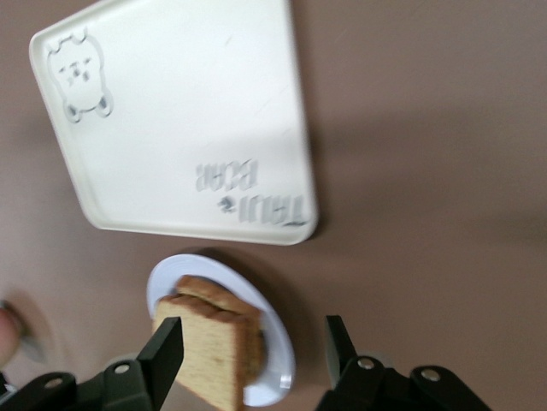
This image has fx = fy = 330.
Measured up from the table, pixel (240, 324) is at 2.3 inches.
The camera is 10.8 inches above the table.
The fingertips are 6.6 inches off the table.
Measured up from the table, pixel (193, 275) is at 1.1 inches.
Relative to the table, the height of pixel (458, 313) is 0.0 inches.
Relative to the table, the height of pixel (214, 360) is 2.8 inches.
